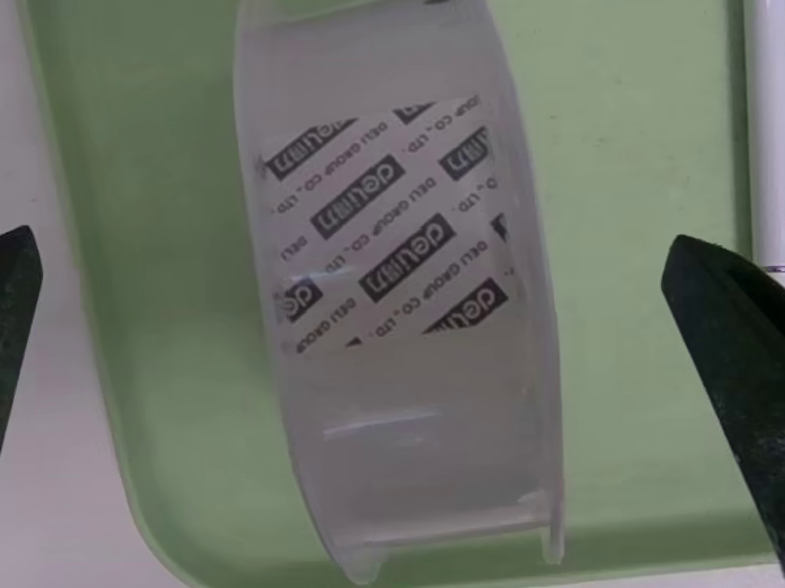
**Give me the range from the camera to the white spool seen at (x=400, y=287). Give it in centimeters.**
10.8

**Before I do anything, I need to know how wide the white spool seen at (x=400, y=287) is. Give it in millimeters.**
37

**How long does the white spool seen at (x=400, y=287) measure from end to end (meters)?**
0.083

